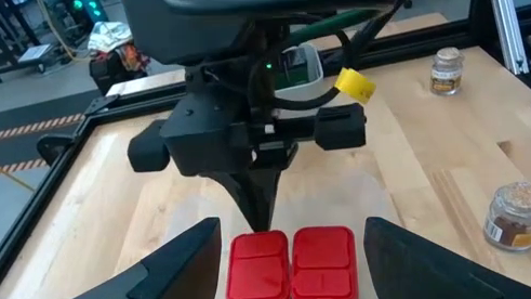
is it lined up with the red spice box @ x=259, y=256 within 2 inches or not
no
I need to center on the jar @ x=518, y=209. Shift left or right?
Going by the photo, right.
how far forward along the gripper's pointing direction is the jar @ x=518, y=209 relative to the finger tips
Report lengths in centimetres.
Roughly 17.0 centimetres ahead of the tips.
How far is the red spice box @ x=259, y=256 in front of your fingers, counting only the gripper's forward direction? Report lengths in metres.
0.141 metres.
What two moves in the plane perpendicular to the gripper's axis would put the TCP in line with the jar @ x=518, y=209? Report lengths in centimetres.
Move the gripper 20.9 centimetres right and 7.0 centimetres down.
